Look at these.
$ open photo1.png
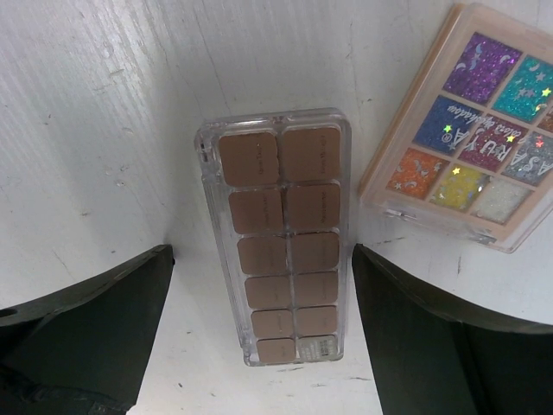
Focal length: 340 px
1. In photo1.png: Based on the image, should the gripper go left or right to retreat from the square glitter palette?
left
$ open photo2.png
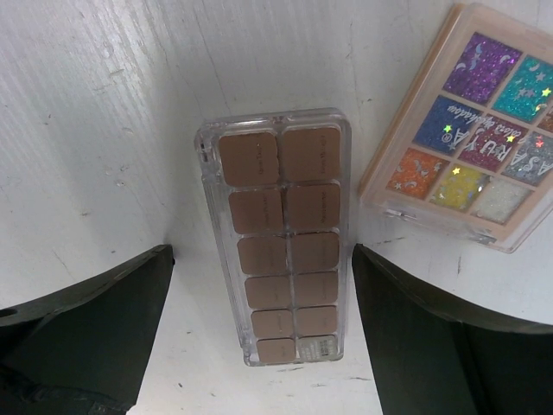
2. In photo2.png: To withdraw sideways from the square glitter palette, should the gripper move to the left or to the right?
left
